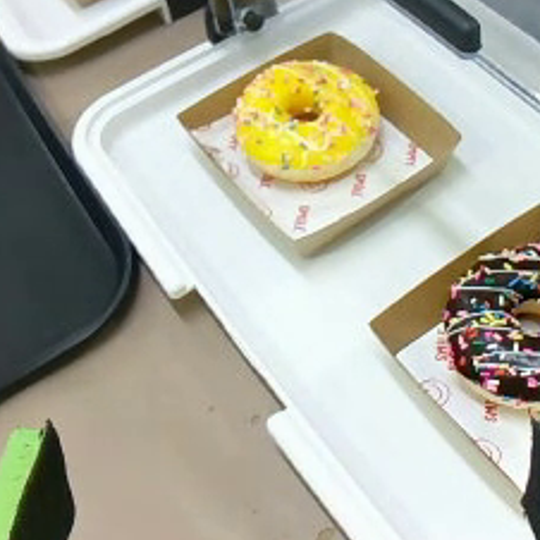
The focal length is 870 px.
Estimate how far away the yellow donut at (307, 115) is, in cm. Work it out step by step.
Actual size ≈ 9.4 cm
Edges: (235, 121), (378, 121)
Size in the image = 378 - 235 = 143 px
Distance = focal length × actual size / size in the image = 870 × 9.4 / 143 = 57.2 cm
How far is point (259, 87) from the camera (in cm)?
58.1
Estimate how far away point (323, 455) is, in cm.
44.2
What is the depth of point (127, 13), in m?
0.706
